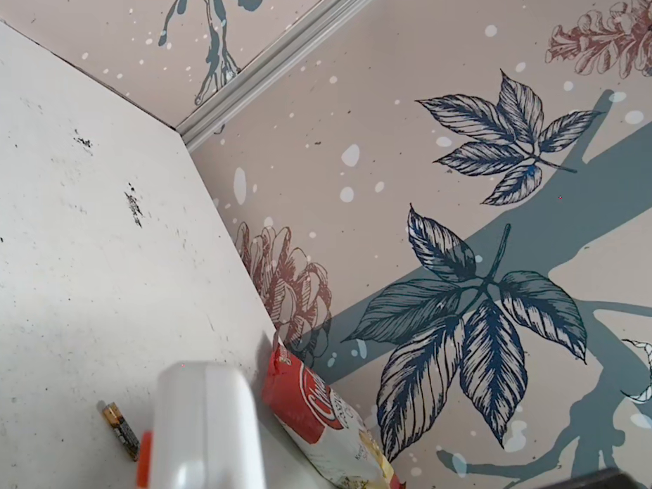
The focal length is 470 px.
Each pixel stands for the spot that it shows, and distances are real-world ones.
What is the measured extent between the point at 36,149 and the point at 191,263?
0.245 m

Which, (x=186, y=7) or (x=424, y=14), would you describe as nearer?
(x=186, y=7)

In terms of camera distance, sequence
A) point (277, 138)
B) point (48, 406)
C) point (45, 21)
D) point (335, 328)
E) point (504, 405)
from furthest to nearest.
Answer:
point (277, 138) > point (335, 328) > point (504, 405) > point (45, 21) > point (48, 406)

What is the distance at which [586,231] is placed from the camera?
743 mm

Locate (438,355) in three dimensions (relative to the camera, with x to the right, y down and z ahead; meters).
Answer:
(0.152, 0.153, 0.771)

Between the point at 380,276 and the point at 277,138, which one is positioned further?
the point at 277,138

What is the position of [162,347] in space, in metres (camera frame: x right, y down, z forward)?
(-0.156, 0.093, 0.433)

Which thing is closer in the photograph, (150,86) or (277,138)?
(150,86)

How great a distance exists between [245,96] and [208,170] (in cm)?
14.6

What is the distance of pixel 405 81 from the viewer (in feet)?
2.710

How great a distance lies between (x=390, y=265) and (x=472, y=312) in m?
0.126

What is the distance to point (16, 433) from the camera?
240mm

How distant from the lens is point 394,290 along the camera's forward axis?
31.30 inches

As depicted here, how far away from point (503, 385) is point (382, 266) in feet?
0.719

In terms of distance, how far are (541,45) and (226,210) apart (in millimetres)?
522

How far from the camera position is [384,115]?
0.827 metres

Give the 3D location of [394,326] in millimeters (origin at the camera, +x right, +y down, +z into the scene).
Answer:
(95, 119, 790)

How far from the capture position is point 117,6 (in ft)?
1.970

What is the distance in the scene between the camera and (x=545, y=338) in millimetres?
742

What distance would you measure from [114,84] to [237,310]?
387 mm

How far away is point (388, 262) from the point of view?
80.1 cm

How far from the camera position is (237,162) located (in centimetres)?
88.8

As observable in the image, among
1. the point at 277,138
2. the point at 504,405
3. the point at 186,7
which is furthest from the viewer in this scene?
the point at 277,138
